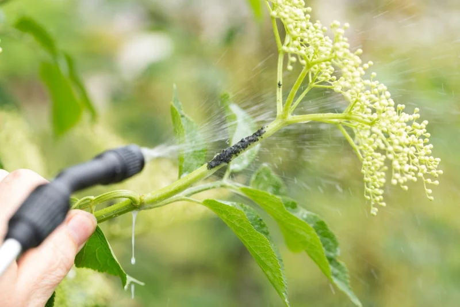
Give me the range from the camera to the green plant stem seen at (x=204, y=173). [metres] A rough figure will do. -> That's 0.31 metres.
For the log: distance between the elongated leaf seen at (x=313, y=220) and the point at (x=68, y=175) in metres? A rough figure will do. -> About 0.13 metres.
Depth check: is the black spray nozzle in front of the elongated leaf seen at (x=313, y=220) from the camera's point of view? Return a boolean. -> True
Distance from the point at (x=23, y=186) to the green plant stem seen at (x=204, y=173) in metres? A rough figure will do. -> Somewhere around 0.07 metres.
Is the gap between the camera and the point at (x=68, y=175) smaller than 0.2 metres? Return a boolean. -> False
